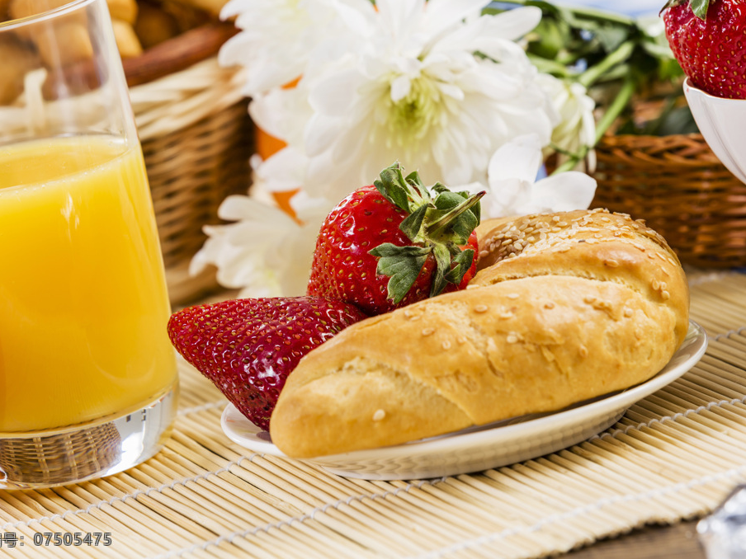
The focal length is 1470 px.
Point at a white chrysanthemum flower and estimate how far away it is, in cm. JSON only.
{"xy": [425, 91], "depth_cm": 44.7}
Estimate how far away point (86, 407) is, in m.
0.412
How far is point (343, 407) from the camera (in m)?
0.350
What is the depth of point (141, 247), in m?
0.423
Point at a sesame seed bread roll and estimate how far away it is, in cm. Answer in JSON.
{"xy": [496, 339], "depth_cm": 35.4}
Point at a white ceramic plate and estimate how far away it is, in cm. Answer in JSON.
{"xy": [483, 438], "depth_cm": 34.8}
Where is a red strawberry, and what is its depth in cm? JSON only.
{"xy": [256, 344], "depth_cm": 38.1}
